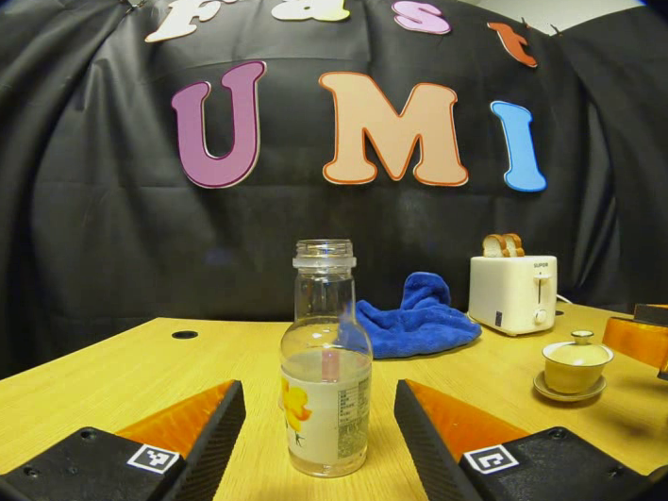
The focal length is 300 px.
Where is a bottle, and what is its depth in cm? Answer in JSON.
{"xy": [324, 342], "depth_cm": 15.9}
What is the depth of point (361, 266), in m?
0.635
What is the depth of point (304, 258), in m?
0.170
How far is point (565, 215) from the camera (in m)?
0.629
